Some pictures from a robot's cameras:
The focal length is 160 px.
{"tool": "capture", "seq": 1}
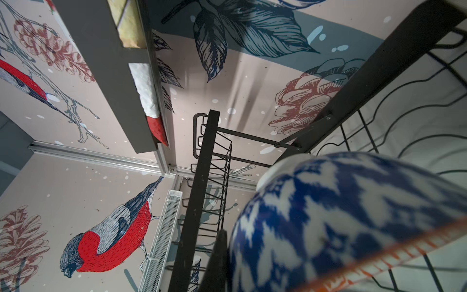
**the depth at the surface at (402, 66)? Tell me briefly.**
Somewhere near 19.8 centimetres.

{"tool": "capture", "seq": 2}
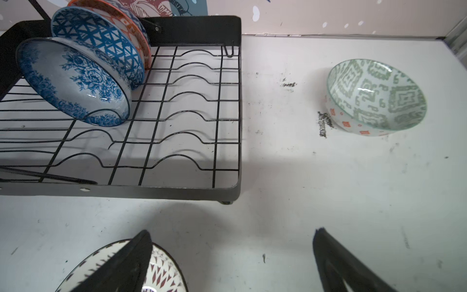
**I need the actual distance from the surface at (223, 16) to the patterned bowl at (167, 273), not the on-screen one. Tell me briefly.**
About 35.1 centimetres.

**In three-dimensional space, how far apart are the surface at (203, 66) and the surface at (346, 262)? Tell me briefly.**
Straight line: 32.5 centimetres.

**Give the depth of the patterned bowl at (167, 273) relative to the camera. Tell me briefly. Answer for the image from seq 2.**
Looks like 16.0 centimetres.

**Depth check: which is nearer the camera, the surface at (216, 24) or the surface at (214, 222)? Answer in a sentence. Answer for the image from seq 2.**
That would be the surface at (214, 222).

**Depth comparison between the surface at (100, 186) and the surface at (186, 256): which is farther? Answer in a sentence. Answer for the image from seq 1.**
The surface at (100, 186) is further away.

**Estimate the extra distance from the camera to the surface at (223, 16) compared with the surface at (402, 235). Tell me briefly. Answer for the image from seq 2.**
Roughly 9.5 centimetres farther from the camera.

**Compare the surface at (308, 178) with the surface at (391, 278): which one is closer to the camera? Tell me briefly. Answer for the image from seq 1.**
The surface at (308, 178), it seems.

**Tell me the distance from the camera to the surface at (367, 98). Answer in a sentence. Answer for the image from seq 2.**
I'd say 26.1 centimetres.

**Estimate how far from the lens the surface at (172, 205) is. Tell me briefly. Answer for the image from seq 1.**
Estimated at 62.0 centimetres.

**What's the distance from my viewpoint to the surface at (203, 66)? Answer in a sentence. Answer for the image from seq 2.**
I'd say 31.4 centimetres.

